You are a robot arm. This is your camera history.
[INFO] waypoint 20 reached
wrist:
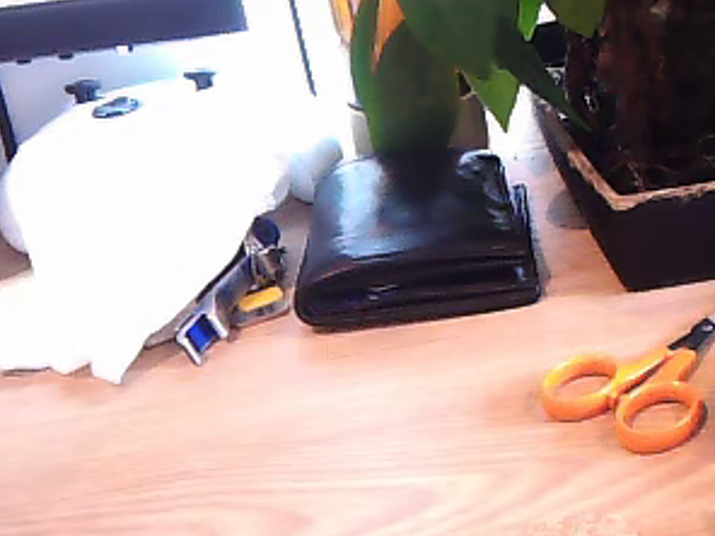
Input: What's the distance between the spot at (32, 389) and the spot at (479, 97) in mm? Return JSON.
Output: {"result_mm": 229}
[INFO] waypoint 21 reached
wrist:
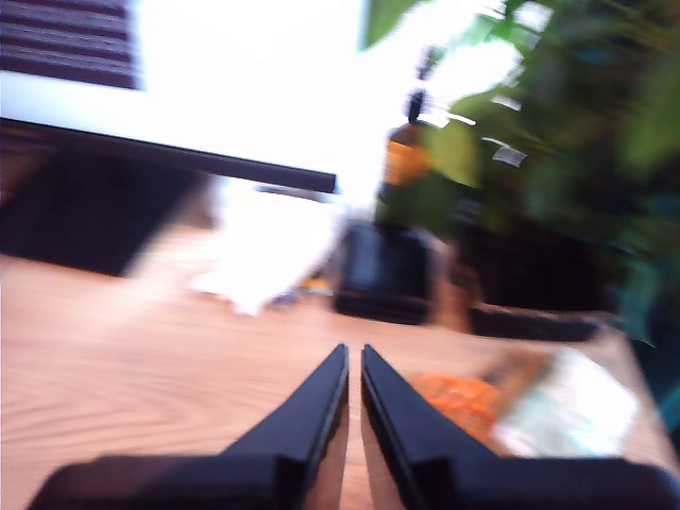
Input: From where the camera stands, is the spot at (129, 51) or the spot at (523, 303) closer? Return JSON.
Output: {"result": "spot at (129, 51)"}
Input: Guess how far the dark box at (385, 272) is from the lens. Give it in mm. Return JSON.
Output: {"result_mm": 445}
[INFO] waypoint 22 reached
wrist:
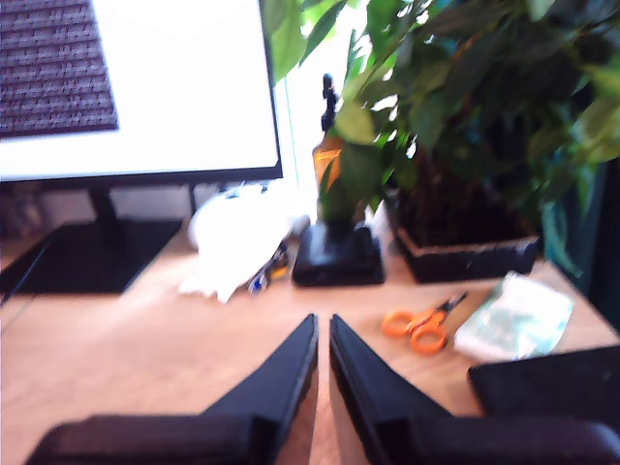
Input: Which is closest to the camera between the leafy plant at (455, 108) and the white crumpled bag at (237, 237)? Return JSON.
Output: {"result": "leafy plant"}
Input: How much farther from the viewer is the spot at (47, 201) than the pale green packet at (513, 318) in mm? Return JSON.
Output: {"result_mm": 300}
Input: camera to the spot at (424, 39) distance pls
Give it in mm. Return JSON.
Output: {"result_mm": 357}
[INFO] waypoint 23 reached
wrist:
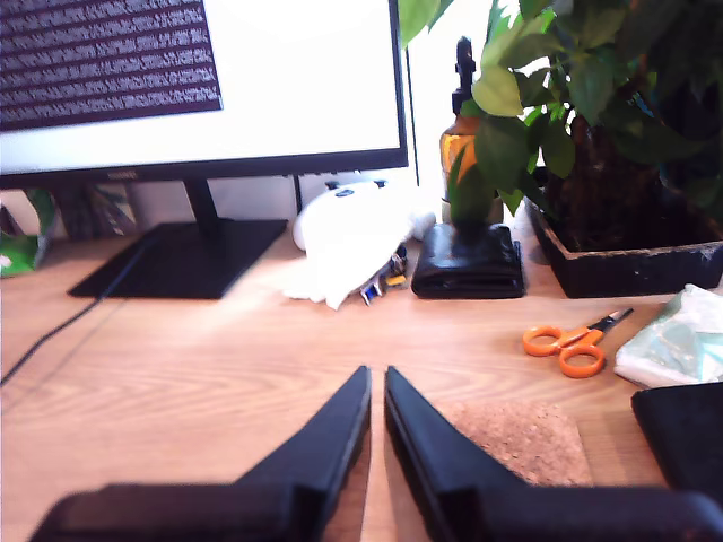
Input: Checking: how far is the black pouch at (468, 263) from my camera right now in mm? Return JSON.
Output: {"result_mm": 442}
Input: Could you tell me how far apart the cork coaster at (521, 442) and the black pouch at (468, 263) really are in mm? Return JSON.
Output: {"result_mm": 184}
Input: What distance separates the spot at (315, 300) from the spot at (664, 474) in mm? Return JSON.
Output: {"result_mm": 295}
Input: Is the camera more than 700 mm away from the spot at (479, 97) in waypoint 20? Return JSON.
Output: {"result": false}
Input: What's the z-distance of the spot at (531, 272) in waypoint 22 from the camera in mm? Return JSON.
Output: {"result_mm": 438}
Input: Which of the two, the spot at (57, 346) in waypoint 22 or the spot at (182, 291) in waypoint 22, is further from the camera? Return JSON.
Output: {"result": "spot at (182, 291) in waypoint 22"}
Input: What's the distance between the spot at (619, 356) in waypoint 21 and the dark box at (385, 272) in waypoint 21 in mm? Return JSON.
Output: {"result_mm": 215}
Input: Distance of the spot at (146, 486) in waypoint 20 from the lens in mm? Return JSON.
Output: {"result_mm": 369}
